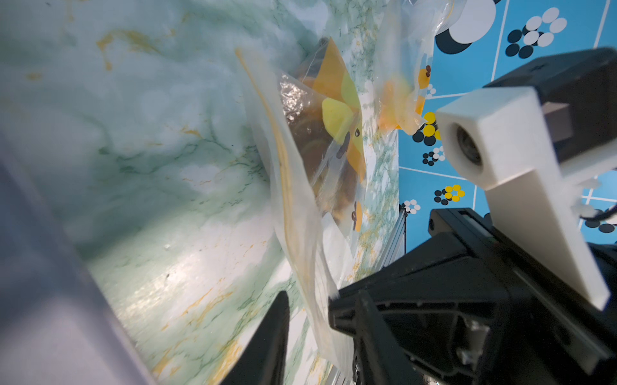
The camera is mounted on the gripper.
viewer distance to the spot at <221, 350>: 14.5 cm.
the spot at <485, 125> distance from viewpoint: 7.5 cm.
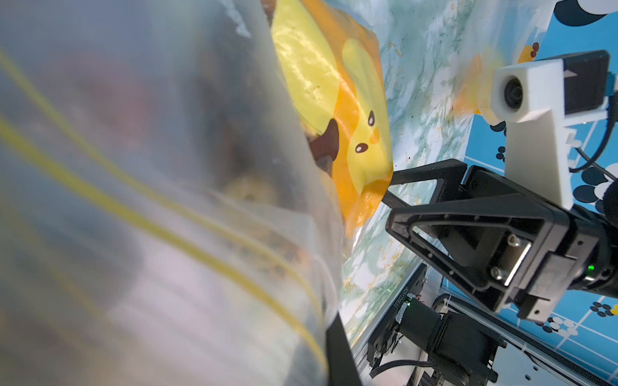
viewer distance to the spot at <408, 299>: 45.8 cm.
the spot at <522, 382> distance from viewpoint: 34.8 cm.
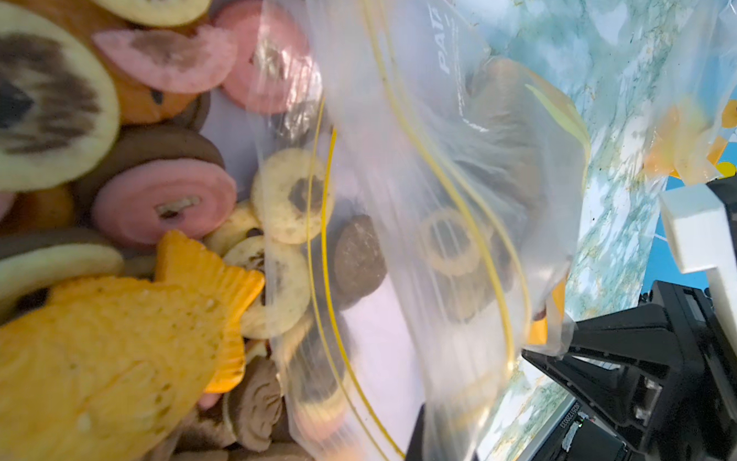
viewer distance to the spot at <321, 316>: 14.4 cm.
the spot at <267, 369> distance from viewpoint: 12.4 cm.
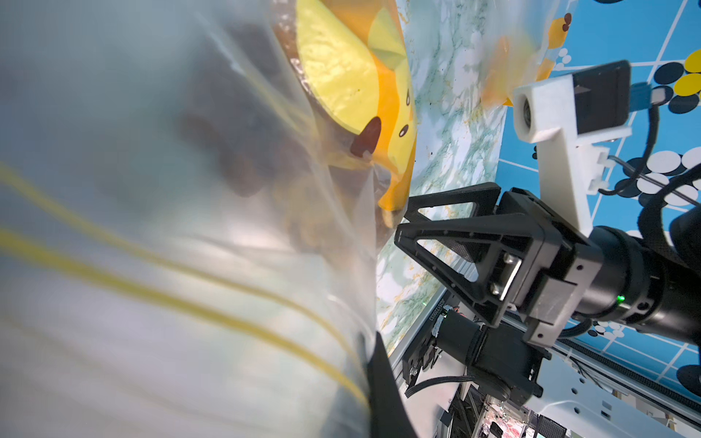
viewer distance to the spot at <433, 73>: 23.2 cm.
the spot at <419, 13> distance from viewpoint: 19.6 cm.
